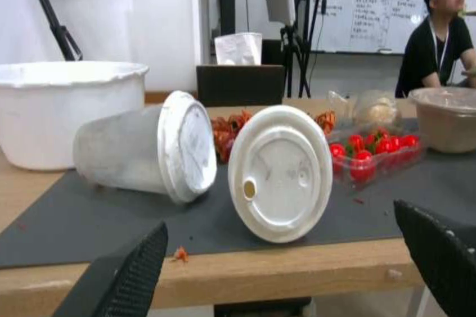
Question: Estimate the camera's range to the frosted cup at x=152, y=149. I need it in meters. Use a full sentence.
Answer: From the look of it, the frosted cup at x=152, y=149 is 0.258 m from the camera.

